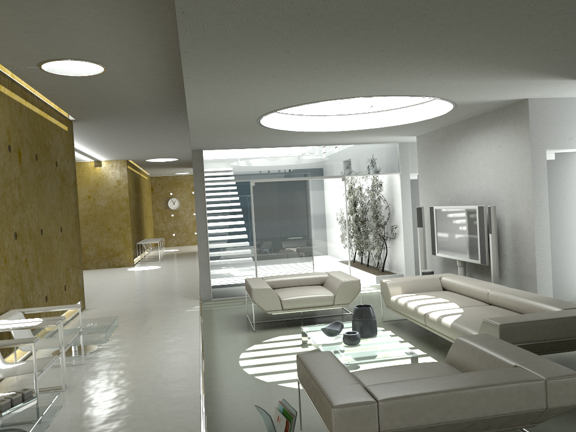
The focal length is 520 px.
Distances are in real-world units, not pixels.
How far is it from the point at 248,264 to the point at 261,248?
38 cm

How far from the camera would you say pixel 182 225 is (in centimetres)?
2407

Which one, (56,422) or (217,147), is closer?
(56,422)

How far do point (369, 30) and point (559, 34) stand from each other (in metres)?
1.41

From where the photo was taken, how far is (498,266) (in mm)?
6334

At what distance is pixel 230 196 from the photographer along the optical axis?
30.8 ft

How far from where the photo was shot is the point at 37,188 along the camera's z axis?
6881 mm

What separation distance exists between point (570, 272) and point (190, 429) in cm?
493

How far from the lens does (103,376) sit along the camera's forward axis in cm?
526

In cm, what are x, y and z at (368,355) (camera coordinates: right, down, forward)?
(74, 128, 477)

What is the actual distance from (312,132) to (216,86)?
11.5 feet

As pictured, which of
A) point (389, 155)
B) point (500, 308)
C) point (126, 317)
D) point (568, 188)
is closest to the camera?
point (500, 308)

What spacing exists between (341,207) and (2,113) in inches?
229

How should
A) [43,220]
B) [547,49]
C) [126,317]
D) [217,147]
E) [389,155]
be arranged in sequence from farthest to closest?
1. [389,155]
2. [217,147]
3. [126,317]
4. [43,220]
5. [547,49]

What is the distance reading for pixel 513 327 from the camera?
414cm

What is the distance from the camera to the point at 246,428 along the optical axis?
12.5 feet

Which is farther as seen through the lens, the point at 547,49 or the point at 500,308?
the point at 500,308

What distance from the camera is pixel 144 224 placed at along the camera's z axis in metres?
19.9

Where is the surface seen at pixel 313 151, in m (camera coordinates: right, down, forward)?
(0.48, -1.21, 9.65)

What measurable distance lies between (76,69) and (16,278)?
2.53m

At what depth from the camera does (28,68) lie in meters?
5.78

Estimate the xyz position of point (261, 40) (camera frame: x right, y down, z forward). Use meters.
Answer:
(-0.17, -1.14, 3.36)

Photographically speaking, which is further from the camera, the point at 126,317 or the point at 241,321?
the point at 126,317
